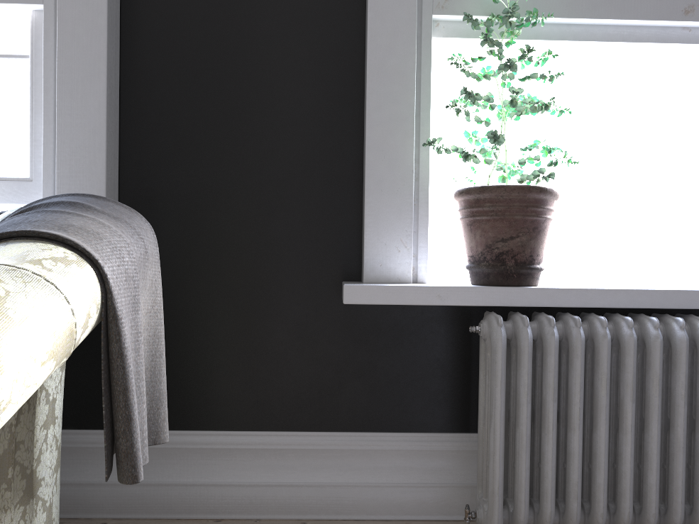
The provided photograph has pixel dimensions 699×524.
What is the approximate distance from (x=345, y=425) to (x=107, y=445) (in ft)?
4.69

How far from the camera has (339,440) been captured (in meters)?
2.42

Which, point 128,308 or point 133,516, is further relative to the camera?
point 133,516

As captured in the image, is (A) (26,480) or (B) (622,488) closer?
(A) (26,480)

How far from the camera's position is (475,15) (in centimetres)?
233

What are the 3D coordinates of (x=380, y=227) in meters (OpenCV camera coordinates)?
(0.11, -0.12, 2.29)

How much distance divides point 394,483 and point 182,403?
874 mm

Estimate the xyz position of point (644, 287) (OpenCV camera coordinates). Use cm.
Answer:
(108, 9, 229)

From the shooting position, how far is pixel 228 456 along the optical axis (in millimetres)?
2399

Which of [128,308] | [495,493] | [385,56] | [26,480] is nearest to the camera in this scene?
[128,308]

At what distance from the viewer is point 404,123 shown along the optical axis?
2294mm

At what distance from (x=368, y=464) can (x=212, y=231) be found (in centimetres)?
108

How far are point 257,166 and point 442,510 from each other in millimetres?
1496

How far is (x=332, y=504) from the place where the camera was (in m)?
2.39

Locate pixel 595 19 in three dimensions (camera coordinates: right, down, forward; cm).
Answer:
(91, -90, 234)

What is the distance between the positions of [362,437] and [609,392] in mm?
916

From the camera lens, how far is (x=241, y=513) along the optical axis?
7.81ft

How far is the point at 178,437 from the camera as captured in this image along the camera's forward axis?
2407 millimetres

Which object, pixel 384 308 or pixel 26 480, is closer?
pixel 26 480

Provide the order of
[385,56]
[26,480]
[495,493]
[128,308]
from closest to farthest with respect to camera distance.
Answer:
[128,308] < [26,480] < [495,493] < [385,56]

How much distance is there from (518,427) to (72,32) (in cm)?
208

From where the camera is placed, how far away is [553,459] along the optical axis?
6.77 feet

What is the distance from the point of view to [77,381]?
2404 mm
